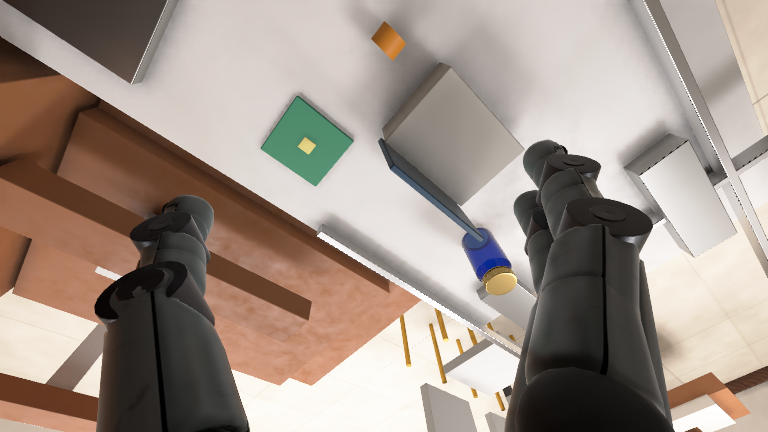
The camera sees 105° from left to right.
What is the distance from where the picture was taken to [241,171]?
464 millimetres

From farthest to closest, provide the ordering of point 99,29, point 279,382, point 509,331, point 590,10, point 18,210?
point 509,331 > point 279,382 > point 18,210 > point 590,10 > point 99,29

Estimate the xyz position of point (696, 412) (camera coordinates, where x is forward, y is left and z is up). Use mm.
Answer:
(1836, -1945, -1223)

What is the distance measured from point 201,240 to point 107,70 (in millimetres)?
441

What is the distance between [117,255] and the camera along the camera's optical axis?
47.1 centimetres

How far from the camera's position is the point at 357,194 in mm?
500

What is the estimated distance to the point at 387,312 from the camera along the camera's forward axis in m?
0.843

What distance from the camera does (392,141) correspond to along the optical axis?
1.292ft

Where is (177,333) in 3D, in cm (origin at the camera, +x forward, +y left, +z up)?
(6.2, 4.4, -2.5)

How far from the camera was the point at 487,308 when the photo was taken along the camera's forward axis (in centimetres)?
68.0

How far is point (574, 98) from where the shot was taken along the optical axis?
1.443 feet

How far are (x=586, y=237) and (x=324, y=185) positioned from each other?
0.449m

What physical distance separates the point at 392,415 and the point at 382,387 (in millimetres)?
513

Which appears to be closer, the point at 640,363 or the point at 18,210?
the point at 640,363

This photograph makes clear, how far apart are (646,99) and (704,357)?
140.54 inches

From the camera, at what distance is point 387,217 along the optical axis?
52.9 centimetres

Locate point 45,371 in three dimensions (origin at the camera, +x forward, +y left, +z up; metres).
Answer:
(2.085, 2.392, -1.099)

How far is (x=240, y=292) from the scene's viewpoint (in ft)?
1.747

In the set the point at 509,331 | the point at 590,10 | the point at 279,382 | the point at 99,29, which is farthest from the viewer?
the point at 509,331

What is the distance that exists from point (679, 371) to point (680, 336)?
2.033ft

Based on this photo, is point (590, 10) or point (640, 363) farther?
point (590, 10)

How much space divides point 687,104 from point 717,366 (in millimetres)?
3806
